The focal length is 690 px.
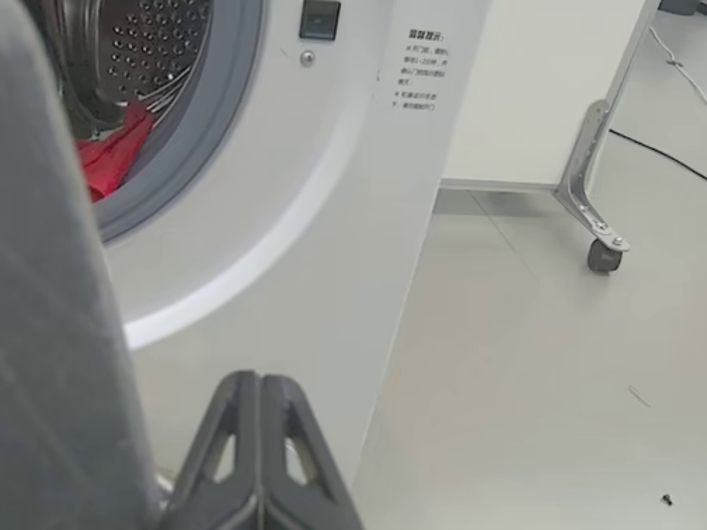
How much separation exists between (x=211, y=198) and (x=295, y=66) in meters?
0.092

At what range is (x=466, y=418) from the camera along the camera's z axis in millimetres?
780

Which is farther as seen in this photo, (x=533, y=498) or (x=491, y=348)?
(x=491, y=348)

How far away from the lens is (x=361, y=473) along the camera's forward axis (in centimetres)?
68.3

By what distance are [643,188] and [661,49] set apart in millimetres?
1110

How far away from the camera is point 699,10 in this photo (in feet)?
9.165

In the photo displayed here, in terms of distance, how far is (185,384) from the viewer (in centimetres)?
47.0

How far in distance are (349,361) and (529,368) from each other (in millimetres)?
442

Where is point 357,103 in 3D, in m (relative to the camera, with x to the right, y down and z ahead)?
(0.001, -0.088, 0.387)

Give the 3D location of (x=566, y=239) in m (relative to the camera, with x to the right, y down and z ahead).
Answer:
(0.339, -0.037, 1.173)

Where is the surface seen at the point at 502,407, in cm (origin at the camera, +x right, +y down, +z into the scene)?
(16.7, 16.5, 81.0)

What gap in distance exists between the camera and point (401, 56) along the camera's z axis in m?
0.371

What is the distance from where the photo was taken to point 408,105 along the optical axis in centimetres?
38.8

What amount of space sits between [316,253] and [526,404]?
0.479 metres

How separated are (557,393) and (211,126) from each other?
61.2cm

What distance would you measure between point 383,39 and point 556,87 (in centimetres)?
76.5

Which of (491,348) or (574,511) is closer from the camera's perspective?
(574,511)

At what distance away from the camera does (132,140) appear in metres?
0.416

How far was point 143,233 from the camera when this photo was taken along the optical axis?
41.0 centimetres

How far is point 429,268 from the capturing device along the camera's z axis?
1023 millimetres
